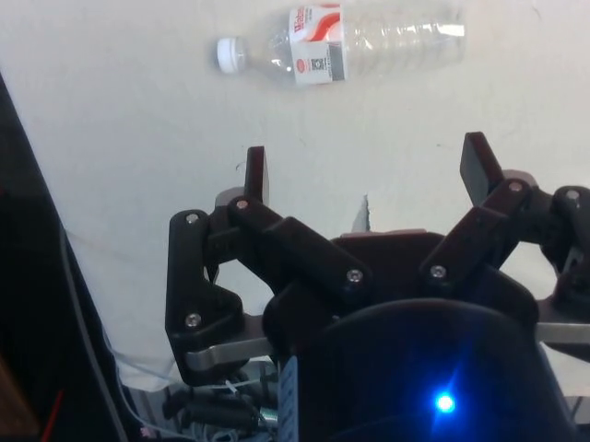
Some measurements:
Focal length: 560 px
camera-to-spot at pixel (x=440, y=35) distance: 49 cm.
depth reading for the spot at pixel (x=348, y=157): 64 cm.
Euclidean the spot at pixel (x=104, y=331)–the spot at pixel (x=313, y=101): 47 cm.
depth at the spot at pixel (x=76, y=161): 64 cm.
